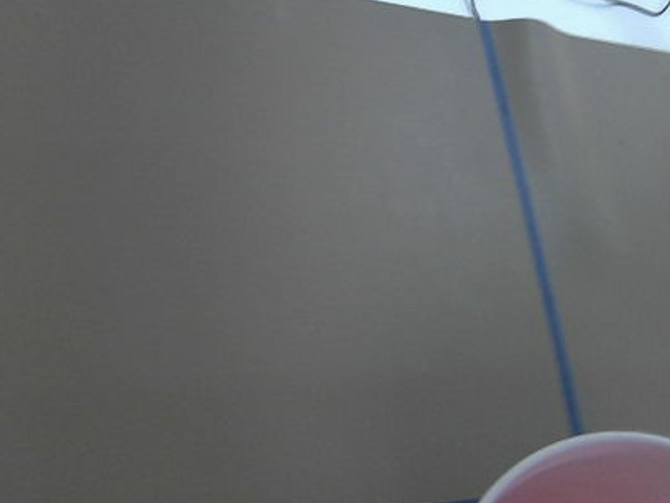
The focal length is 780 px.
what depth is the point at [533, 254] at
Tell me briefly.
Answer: Approximately 58.2 cm.
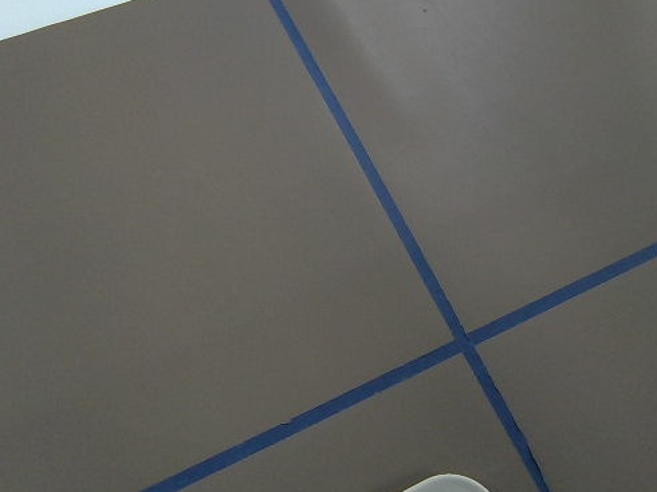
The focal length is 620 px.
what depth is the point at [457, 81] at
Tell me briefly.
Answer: Approximately 52.7 cm.
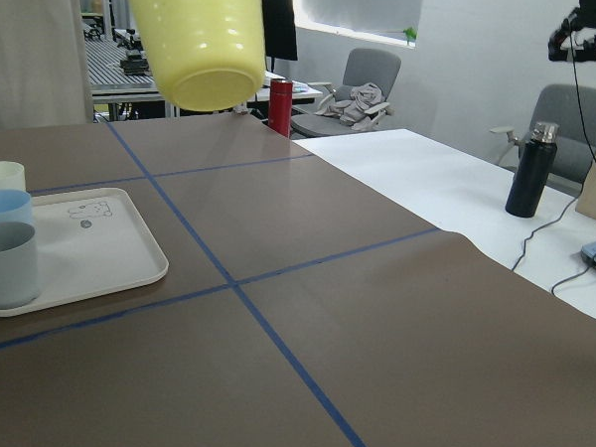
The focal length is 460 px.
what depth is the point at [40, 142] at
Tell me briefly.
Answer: Approximately 103.6 cm.
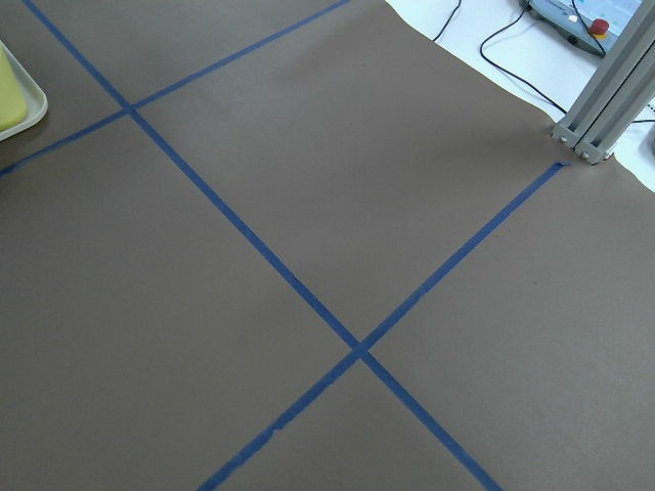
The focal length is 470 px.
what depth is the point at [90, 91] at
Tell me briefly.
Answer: Approximately 58.5 cm.
